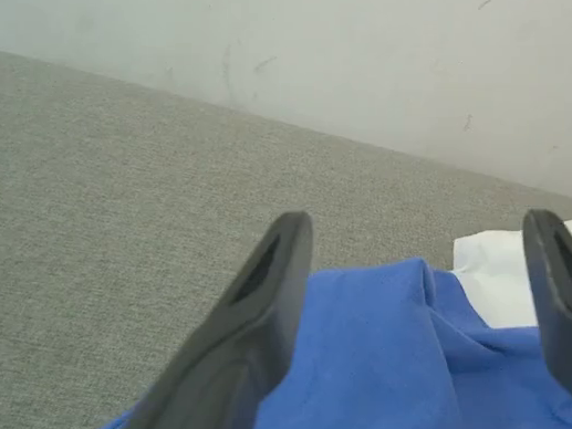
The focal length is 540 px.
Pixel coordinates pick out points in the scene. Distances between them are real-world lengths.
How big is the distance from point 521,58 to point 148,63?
394mm

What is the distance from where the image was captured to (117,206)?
1.088 feet

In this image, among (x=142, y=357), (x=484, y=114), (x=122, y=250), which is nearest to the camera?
(x=142, y=357)

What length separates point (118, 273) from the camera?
0.943 ft

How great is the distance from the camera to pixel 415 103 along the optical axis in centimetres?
57.7

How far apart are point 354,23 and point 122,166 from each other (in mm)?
293

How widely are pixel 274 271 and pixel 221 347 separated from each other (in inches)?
0.64

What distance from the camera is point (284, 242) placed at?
0.097m

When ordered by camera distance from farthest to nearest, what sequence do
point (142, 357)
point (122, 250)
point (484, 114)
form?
point (484, 114)
point (122, 250)
point (142, 357)

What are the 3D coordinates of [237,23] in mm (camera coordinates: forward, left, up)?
(574, 48, 194)

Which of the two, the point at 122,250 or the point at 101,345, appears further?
the point at 122,250

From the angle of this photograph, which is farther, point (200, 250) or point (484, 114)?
point (484, 114)

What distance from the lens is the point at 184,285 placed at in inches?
11.21

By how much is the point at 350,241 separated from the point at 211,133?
0.511ft

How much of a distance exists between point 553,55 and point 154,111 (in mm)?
385

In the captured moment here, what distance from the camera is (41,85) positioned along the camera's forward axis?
0.452 m

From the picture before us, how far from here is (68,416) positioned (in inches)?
9.04

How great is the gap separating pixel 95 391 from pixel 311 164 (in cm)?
22.0

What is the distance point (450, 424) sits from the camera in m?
0.207

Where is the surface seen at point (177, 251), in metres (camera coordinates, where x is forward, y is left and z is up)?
(0.304, 0.053, -0.019)

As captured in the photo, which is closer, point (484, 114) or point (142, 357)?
point (142, 357)

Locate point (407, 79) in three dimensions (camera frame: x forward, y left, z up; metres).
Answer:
(0.565, -0.126, 0.145)

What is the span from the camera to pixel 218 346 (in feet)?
0.262
